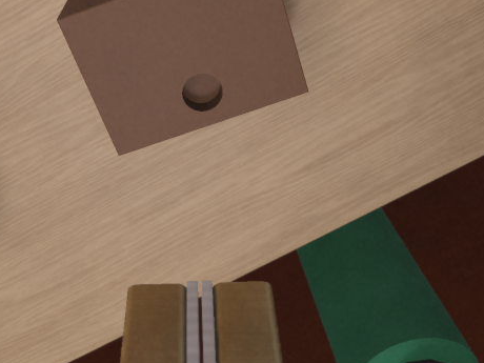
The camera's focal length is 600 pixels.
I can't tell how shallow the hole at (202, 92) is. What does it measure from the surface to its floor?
0.9 cm

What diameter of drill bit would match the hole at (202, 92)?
1.8 cm

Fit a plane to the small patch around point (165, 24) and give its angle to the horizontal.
0°

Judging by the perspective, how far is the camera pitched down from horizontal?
58°

